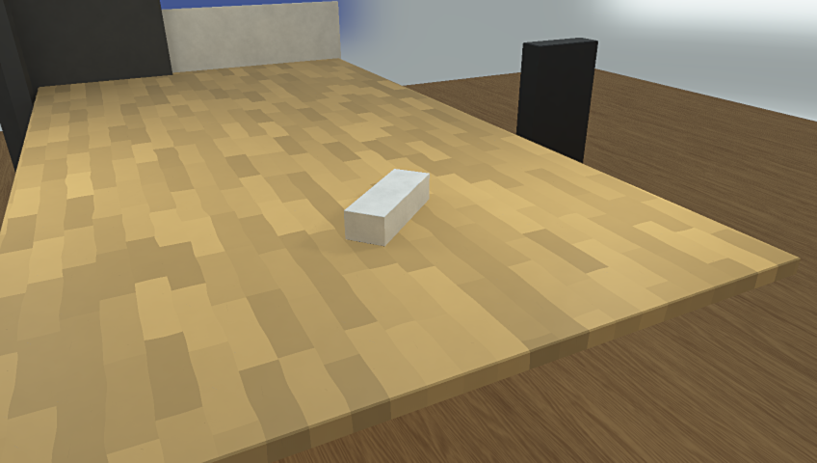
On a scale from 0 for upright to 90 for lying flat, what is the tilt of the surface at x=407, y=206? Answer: 0°.
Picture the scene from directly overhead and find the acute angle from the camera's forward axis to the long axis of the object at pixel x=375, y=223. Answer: 22°.
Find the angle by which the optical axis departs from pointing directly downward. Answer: 64°.
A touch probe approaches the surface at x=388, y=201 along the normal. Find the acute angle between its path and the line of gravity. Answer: 0°.
